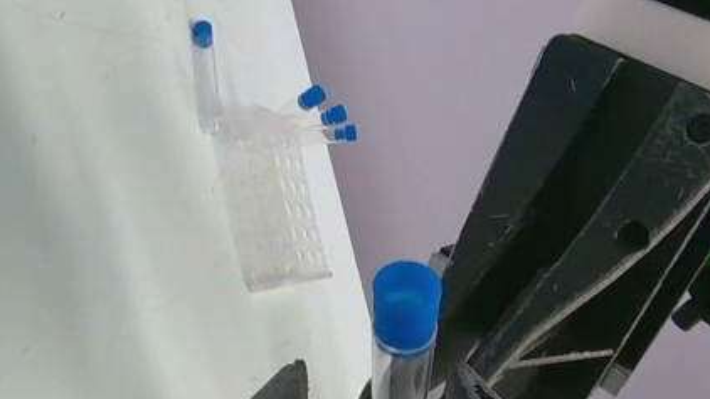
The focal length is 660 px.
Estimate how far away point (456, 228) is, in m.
0.750
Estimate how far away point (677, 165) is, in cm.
17.4
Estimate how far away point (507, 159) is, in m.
0.187
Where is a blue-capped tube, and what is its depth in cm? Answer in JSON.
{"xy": [406, 293], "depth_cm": 12.2}
